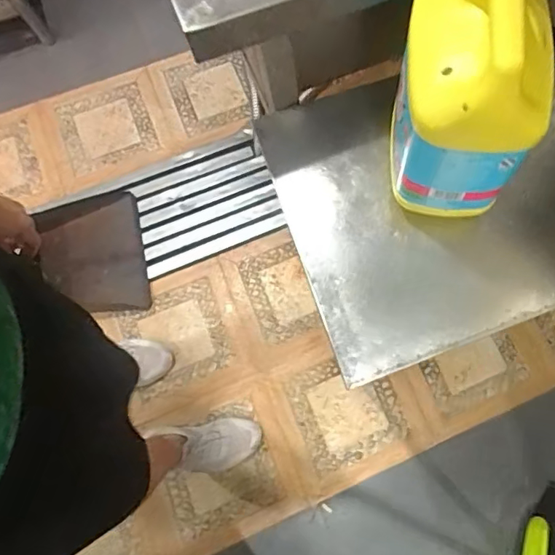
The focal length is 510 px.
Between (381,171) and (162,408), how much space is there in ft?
2.525

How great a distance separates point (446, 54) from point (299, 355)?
84.4 centimetres

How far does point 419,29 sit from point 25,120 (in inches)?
49.24

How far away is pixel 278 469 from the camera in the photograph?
3.657 feet

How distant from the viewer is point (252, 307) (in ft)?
4.016

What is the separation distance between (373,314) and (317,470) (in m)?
0.606

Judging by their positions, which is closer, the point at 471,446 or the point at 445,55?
the point at 445,55

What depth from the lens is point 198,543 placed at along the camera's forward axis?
1115 mm

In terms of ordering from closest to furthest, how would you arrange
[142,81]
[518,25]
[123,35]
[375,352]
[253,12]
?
1. [518,25]
2. [253,12]
3. [375,352]
4. [142,81]
5. [123,35]

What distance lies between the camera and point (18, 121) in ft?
4.632

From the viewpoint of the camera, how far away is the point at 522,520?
102.2 centimetres

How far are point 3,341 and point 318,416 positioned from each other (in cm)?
82.0

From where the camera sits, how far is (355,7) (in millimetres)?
528

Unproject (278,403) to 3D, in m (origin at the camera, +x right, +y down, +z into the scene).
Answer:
(0.010, 0.272, 1.157)

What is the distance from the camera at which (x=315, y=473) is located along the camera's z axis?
110.7 cm

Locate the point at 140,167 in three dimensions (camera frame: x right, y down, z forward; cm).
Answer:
(-34.2, -28.8, 135.0)

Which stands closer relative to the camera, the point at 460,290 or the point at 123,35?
the point at 460,290

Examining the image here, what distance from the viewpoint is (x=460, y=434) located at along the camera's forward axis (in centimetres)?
109.7

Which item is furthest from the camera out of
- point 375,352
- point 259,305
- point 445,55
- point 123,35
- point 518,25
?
point 123,35

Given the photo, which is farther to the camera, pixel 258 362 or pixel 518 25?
pixel 258 362

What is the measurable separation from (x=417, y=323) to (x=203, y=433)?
2.062 ft

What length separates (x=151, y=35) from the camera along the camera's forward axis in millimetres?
1681

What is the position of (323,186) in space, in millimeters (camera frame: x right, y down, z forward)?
(63, -122, 664)
